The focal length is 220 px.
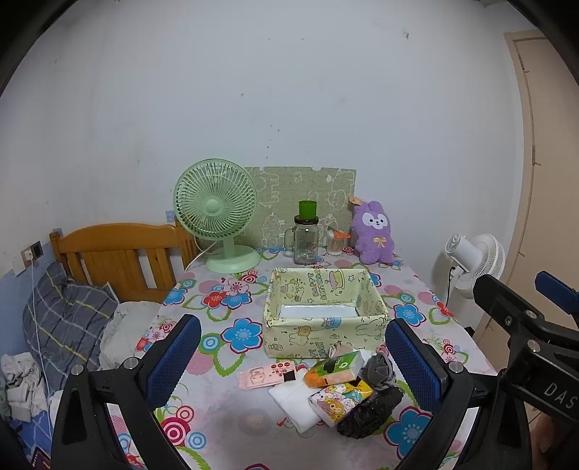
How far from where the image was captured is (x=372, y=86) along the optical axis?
57.7 cm

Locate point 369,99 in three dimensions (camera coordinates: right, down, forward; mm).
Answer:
(265, -528, 599)

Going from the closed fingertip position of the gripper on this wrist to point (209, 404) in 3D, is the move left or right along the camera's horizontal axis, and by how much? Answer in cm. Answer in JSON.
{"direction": "left", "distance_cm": 12.4}

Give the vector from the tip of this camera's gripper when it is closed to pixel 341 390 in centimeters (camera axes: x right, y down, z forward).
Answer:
(6.5, 14.9, 12.0)

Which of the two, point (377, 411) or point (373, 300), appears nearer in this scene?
point (377, 411)

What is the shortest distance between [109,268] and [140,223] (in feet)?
0.960

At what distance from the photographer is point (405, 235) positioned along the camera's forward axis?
32.24 inches

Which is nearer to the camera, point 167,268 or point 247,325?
point 247,325

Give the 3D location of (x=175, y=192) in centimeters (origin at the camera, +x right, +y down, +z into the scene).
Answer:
(-29.1, -15.1, 48.9)

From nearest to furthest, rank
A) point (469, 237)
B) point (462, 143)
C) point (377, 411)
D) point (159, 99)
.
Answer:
point (377, 411) → point (159, 99) → point (462, 143) → point (469, 237)

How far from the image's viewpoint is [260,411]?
0.261m

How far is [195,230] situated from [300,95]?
53.3 centimetres

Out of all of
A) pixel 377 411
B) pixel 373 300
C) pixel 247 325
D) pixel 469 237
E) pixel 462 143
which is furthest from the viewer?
pixel 469 237

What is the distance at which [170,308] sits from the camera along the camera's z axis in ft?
1.525

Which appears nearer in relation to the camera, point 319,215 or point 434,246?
point 319,215

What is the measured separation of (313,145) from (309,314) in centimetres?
53.1

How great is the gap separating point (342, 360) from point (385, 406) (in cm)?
9.2

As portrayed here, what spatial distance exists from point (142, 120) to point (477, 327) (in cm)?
213.7

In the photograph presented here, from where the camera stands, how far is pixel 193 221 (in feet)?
1.705

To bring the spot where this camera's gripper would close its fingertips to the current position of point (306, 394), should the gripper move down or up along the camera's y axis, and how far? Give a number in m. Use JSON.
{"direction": "down", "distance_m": 0.165}

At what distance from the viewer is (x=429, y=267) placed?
0.889 metres

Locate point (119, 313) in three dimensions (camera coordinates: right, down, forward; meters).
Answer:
(-0.608, 0.213, 0.589)

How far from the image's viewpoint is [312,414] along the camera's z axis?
0.779 feet

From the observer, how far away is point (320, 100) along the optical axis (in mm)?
603

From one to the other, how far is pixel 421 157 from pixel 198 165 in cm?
76.5

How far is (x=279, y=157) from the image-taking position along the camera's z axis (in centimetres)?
68.1

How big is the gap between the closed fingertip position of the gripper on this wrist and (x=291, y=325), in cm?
19.4
